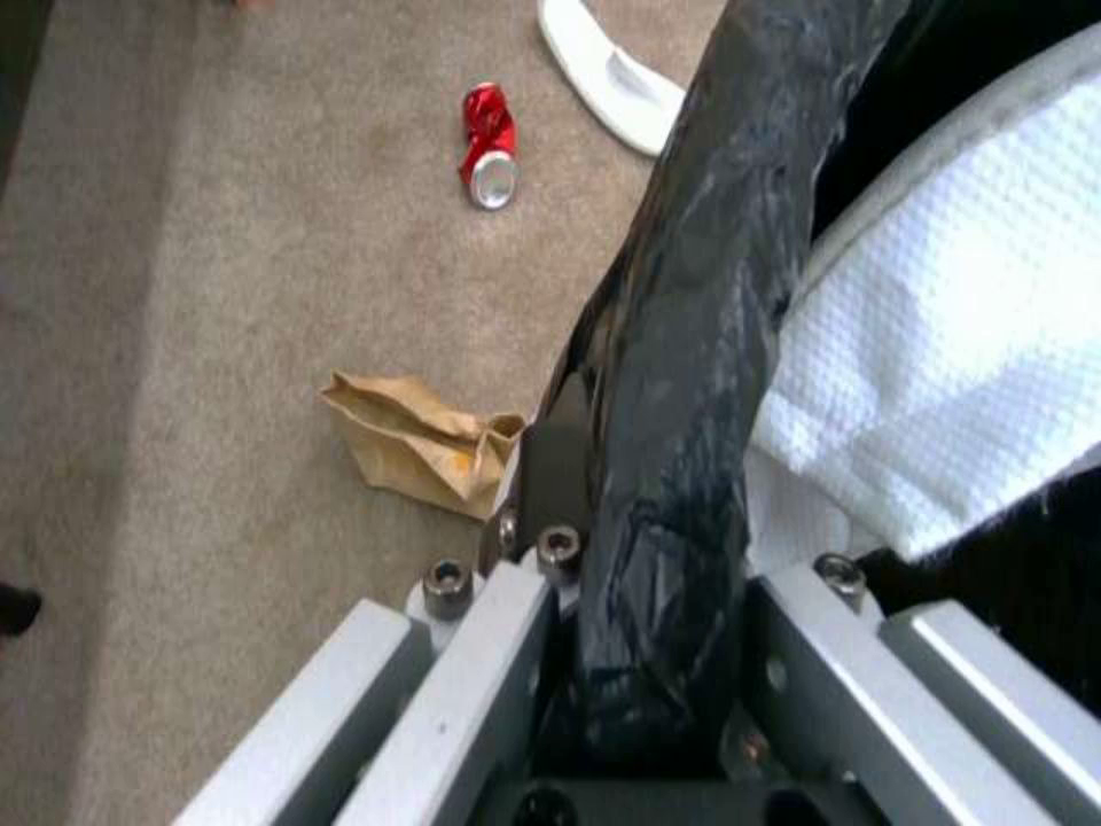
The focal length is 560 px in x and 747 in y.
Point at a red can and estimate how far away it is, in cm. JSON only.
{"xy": [491, 170], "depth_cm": 61.8}
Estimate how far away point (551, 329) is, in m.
0.587
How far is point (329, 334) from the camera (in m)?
0.569
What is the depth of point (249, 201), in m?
0.623
